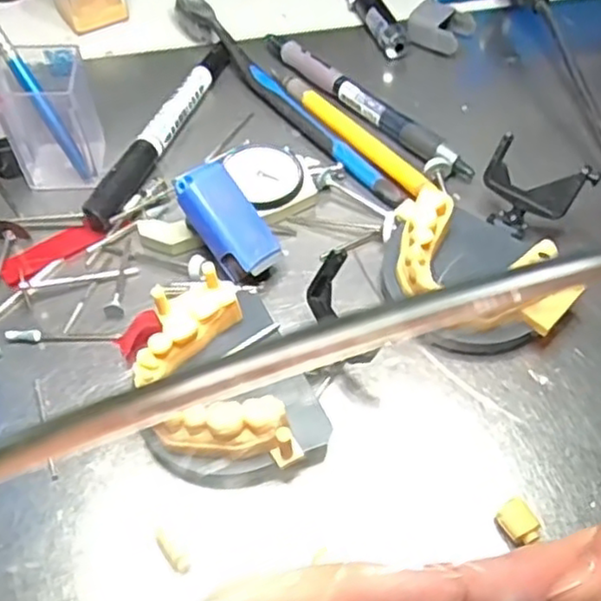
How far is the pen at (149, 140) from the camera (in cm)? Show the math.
Edges: (228, 55), (87, 225)
Physical span across the line of sight ≈ 10.5 cm
Span in the image = sqrt((228 - 87)^2 + (225 - 55)^2) = 221 px
Focal length ≈ 670 px
Distance from the camera = focal length * physical span / span in the image = 670 * 10.5 / 221 = 31.8 cm
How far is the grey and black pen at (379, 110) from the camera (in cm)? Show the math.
Edges: (266, 40), (473, 177)
Physical span across the line of sight ≈ 12.2 cm
Span in the image = sqrt((473 - 266)^2 + (177 - 40)^2) = 248 px
Distance from the camera = focal length * physical span / span in the image = 670 * 12.2 / 248 = 33.0 cm
